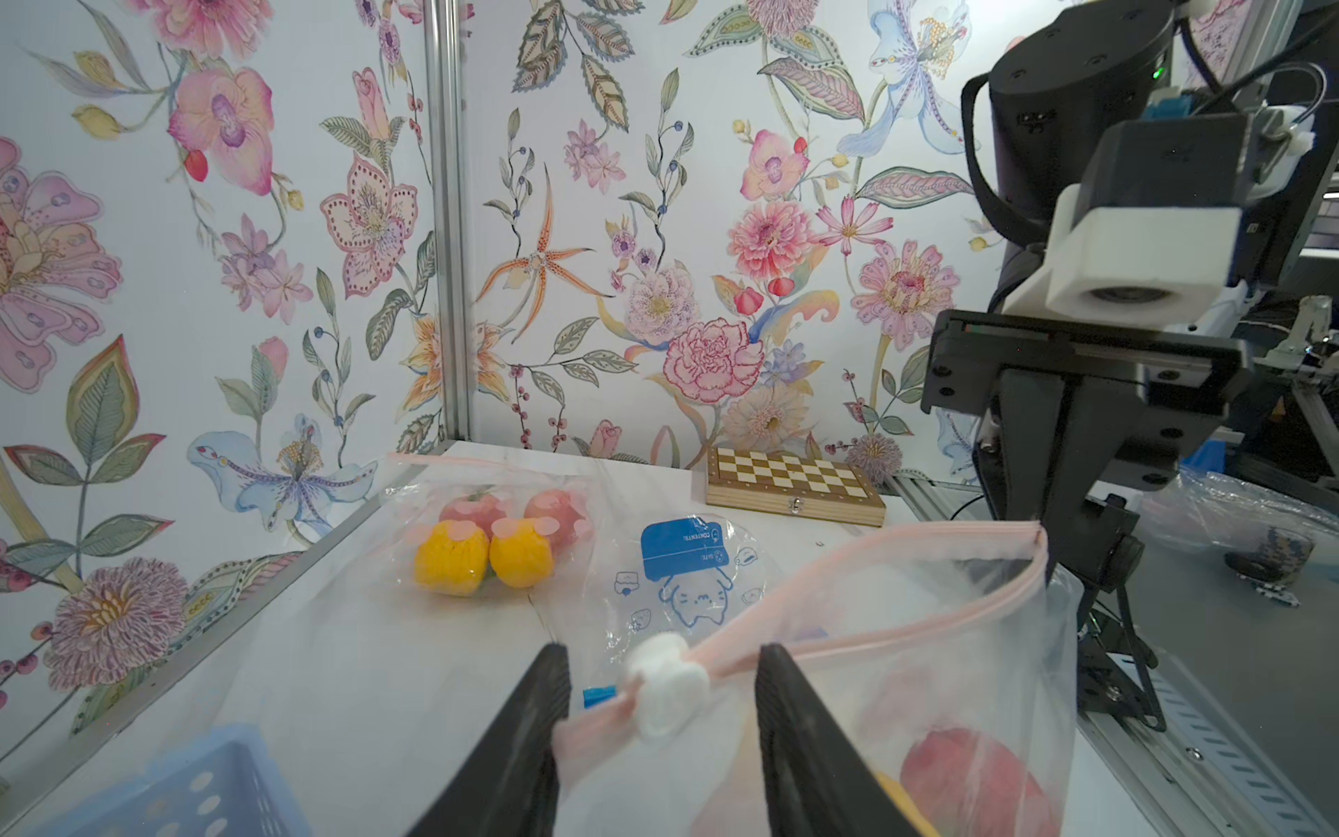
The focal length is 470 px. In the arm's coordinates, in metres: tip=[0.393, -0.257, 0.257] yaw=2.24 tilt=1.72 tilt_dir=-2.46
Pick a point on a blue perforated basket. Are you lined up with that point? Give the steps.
Blue perforated basket: at (211, 792)
Going straight down, the gripper lands at: (663, 673)
Offset right in the image ≈ -0.214 m
Offset up in the image ≈ 0.091 m (measured in the arm's xy plane; from this camera angle, the point appears below the landing spot)
Image right, in the arm's axes = (cos(yaw), sin(yaw)) = (cos(2.24), sin(2.24)) = (-0.620, 0.784)
Image up, in the arm's axes = (-sin(yaw), cos(yaw)) = (-0.784, -0.620)
Move = offset right × image right + offset up × image up = -0.214 × (-0.620, 0.784) + 0.091 × (-0.784, -0.620) = (0.061, -0.224) m
Goal = tip + move = (0.393, -0.257) + (0.061, -0.224) = (0.454, -0.481) m
Length of the move = √(0.061² + (-0.224)²) = 0.232 m
Lined up (within 0.02 m)? 0.232 ≥ 0.02, so no
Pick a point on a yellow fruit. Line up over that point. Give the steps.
Yellow fruit: at (453, 553)
Going straight down, the gripper lands at: (663, 673)
Offset right in the image ≈ -0.176 m
Offset up in the image ≈ 0.286 m
Image right, in the arm's axes = (cos(yaw), sin(yaw)) = (cos(2.24), sin(2.24)) = (-0.620, 0.784)
Image up, in the arm's axes = (-sin(yaw), cos(yaw)) = (-0.784, -0.620)
Move = offset right × image right + offset up × image up = -0.176 × (-0.620, 0.784) + 0.286 × (-0.784, -0.620) = (-0.115, -0.315) m
Goal = tip + move = (0.393, -0.257) + (-0.115, -0.315) = (0.278, -0.572) m
Length of the move = √((-0.115)² + (-0.315)²) = 0.335 m
Lined up already (within 0.02 m)? 0.335 ≥ 0.02, so no
